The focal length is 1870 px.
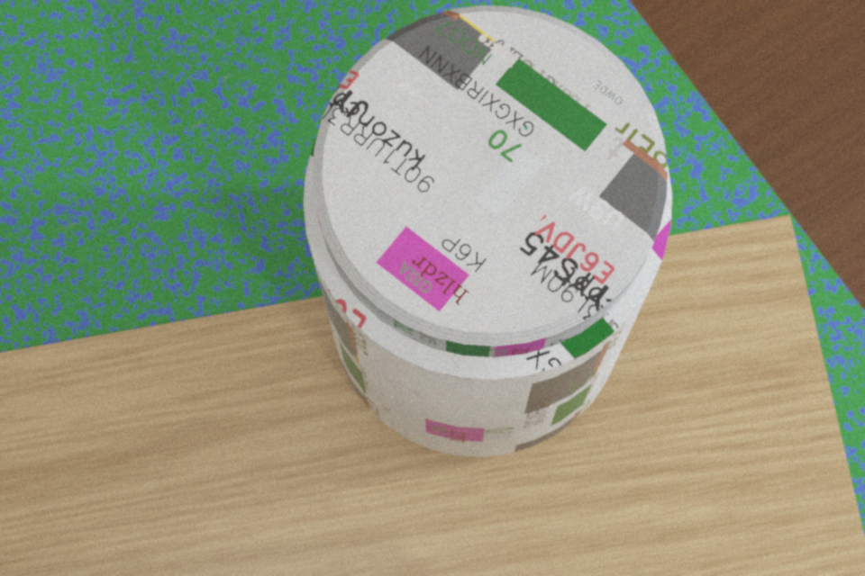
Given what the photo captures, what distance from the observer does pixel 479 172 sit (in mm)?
354

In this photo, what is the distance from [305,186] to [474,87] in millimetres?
41

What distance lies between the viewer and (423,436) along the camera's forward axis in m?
0.451

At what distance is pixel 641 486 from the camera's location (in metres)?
0.470

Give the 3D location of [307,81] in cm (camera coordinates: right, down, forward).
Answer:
(-3.3, -5.5, 49.7)

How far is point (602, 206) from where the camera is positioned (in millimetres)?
352

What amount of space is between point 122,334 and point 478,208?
0.516ft

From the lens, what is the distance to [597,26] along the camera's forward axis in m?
0.500

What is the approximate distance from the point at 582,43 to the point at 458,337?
0.204 feet

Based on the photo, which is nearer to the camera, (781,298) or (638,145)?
(638,145)

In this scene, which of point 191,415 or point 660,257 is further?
point 191,415

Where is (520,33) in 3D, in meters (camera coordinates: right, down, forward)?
(0.017, -0.049, 0.360)

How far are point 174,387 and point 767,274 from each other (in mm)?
155

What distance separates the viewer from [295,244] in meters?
0.486

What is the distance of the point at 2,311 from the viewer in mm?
482

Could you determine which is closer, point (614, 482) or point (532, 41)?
point (532, 41)

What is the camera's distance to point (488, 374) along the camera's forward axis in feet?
1.196
